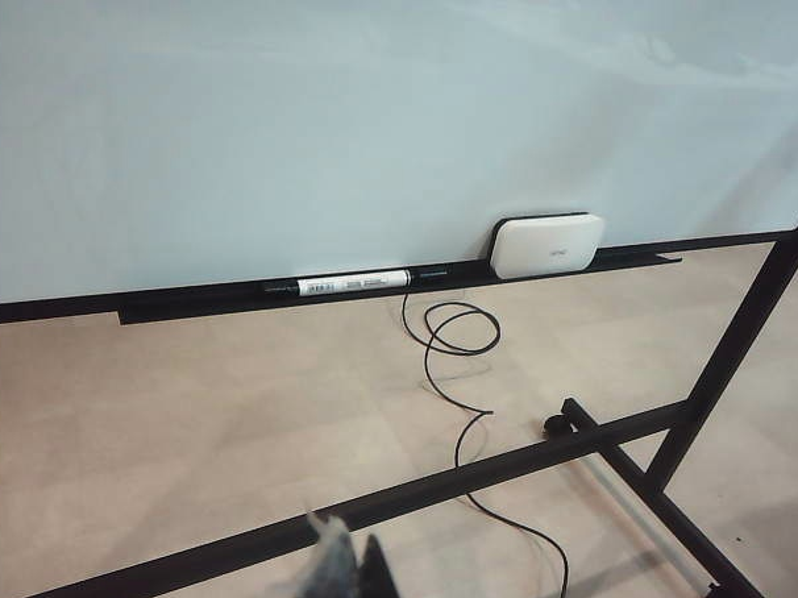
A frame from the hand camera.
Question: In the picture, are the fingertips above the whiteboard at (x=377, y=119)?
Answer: no

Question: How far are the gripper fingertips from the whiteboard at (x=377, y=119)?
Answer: 0.425 m

